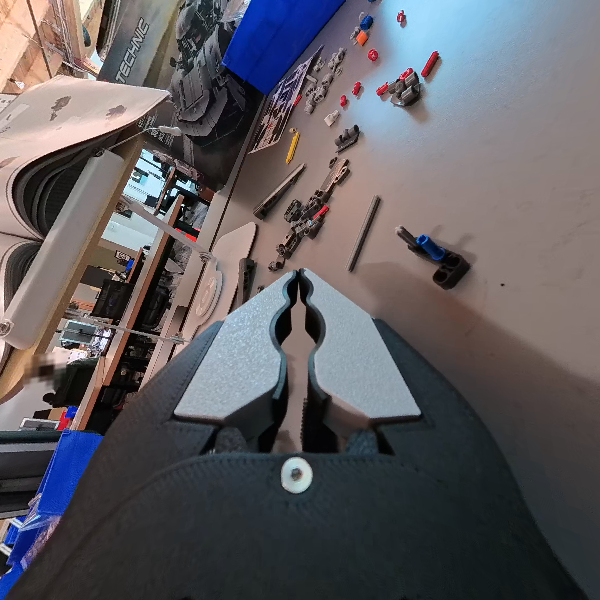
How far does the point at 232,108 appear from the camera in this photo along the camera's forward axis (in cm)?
55.9

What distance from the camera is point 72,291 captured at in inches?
10.01

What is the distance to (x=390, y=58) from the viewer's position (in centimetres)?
22.3

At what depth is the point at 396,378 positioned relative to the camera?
0.241 feet

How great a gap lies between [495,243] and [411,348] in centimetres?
6.9

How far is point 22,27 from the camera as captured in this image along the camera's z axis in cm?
392.8

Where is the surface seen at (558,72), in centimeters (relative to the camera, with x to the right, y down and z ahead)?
(11.5, -10.2, 11.3)

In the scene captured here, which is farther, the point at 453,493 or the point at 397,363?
the point at 397,363

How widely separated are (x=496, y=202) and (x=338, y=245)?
0.099 meters

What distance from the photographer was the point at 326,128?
276 mm

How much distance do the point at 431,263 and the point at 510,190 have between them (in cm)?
4.3

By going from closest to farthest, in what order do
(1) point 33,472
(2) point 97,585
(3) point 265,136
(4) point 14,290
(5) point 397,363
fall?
(2) point 97,585
(5) point 397,363
(4) point 14,290
(3) point 265,136
(1) point 33,472

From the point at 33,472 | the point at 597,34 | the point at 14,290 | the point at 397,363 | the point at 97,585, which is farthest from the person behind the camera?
the point at 33,472

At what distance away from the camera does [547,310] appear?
90 mm

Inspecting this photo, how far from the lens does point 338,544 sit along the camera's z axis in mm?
41

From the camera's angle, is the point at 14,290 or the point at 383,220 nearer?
the point at 383,220

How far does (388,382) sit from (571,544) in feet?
0.217

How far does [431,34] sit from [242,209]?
0.307m

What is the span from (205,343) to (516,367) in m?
0.110

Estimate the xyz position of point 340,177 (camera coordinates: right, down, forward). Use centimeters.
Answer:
(3.5, -10.4, 21.4)

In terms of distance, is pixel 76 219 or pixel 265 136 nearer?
pixel 76 219

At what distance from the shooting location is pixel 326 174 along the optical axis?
243 millimetres

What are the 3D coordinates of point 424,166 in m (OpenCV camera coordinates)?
(0.076, -0.082, 0.154)
